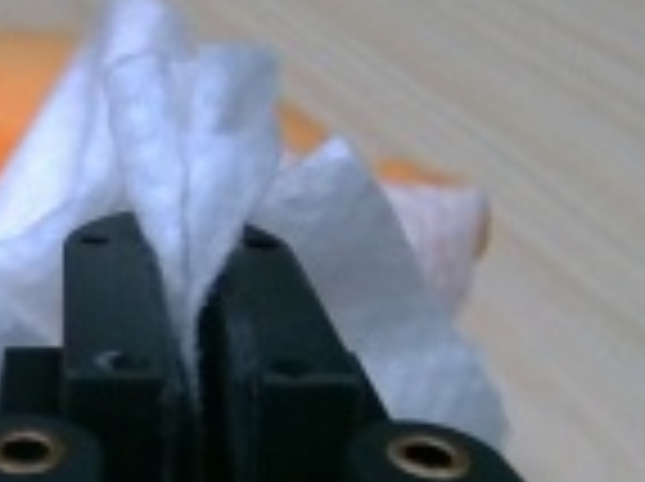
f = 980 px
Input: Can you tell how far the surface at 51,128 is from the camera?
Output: approx. 11.8 cm
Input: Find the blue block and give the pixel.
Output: blue block not visible
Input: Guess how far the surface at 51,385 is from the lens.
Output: approx. 8.2 cm
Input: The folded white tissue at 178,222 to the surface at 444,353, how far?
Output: approx. 3.7 cm
